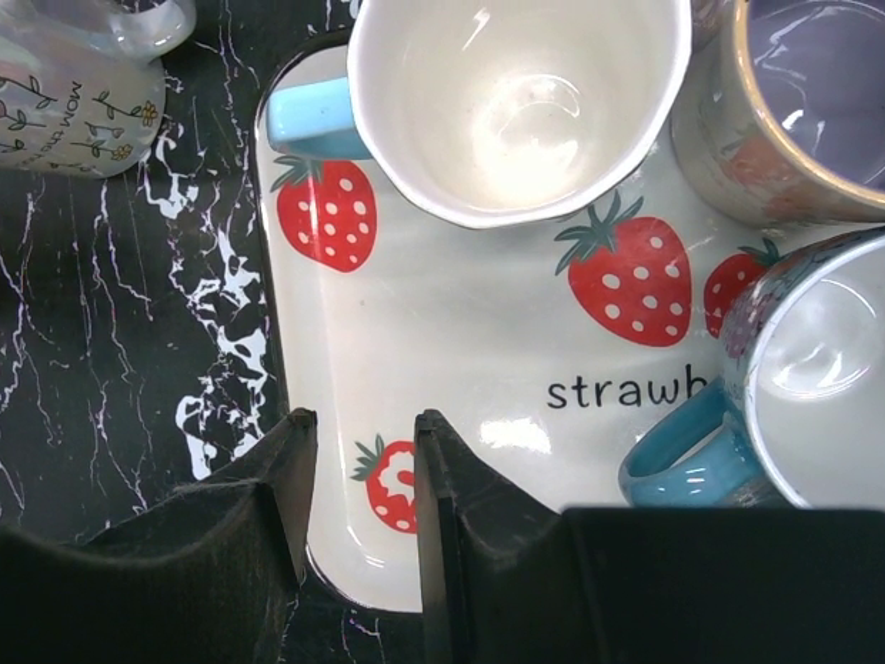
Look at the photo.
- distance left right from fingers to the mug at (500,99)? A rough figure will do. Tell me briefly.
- Should be 5 cm to the right.
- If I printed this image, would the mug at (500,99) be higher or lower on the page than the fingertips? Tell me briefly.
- In the image, the mug at (500,99) appears higher than the fingertips.
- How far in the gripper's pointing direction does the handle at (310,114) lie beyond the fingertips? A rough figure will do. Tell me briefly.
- 8 cm.
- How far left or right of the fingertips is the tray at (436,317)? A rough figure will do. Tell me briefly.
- Just about 3 cm to the right.
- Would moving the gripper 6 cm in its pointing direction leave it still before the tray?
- Yes.
